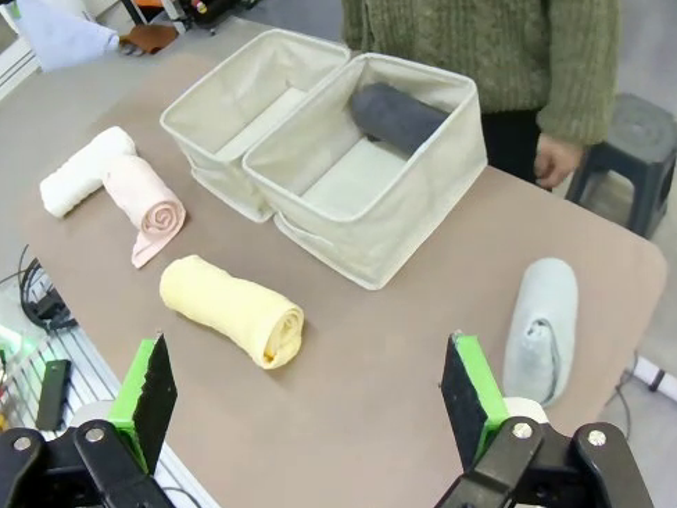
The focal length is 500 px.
Q1. gripper aperture needed for the yellow roll at pixel 264,324?
A1. About 7.5 cm, judging by the image.

Q2. I want to know how far the yellow roll at pixel 264,324 is from the dark grey roll at pixel 387,115.
A2. I'd say 35.5 cm.

Q3. Would you say the yellow roll at pixel 264,324 or the dark grey roll at pixel 387,115 is farther from the camera?
A3. Farther: the dark grey roll

